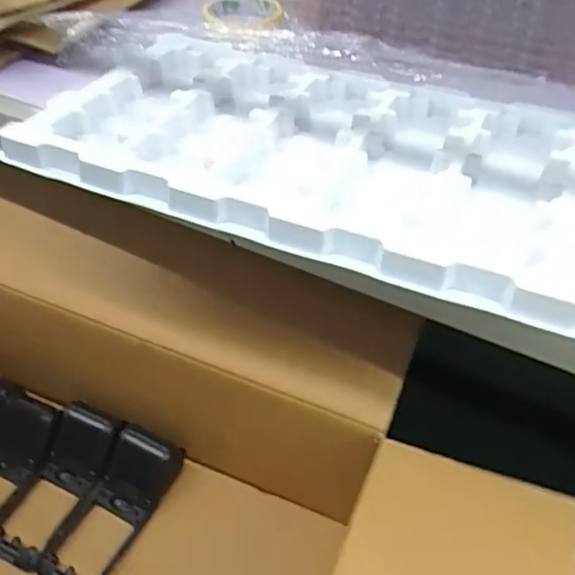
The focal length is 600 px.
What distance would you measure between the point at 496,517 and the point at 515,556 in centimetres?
2.8

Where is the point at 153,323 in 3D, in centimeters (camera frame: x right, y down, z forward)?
(-13.6, 3.7, 60.7)

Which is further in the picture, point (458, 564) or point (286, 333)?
point (286, 333)

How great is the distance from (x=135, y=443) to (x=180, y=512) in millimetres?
105

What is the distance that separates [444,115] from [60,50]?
38.6 centimetres

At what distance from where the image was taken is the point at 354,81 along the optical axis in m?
0.55

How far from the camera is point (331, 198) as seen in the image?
430mm

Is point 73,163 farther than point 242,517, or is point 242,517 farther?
point 242,517

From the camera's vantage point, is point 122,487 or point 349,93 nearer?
point 349,93

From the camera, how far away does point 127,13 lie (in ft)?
2.03

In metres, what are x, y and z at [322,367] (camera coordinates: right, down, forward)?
(0.032, 0.075, 0.565)

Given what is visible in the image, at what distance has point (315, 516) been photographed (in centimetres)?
70.0

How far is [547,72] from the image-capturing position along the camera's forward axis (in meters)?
0.58

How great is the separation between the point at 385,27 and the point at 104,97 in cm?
30.0

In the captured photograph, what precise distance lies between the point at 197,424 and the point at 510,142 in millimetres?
418

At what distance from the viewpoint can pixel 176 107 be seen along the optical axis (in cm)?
49.2

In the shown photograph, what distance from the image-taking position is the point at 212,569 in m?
0.71

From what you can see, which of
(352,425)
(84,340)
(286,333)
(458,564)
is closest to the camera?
(458,564)

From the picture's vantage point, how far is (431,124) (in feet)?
1.76

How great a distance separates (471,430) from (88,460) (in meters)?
0.55

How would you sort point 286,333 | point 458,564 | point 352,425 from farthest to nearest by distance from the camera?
point 286,333 → point 352,425 → point 458,564

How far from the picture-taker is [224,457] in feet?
2.24

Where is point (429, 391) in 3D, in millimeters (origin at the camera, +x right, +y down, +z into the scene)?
(204, 150, 884)
